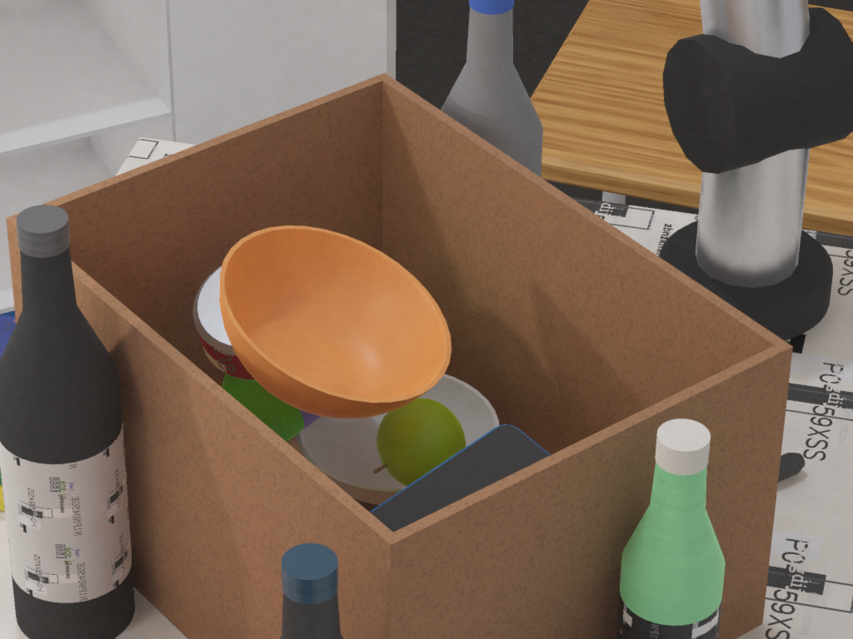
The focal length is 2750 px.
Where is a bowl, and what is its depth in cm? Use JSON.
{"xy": [331, 322], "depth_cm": 177.1}
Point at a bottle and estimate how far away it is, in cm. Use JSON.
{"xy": [674, 547], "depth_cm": 156.3}
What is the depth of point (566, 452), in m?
1.545
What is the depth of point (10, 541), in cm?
170.5
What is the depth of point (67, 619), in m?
1.715
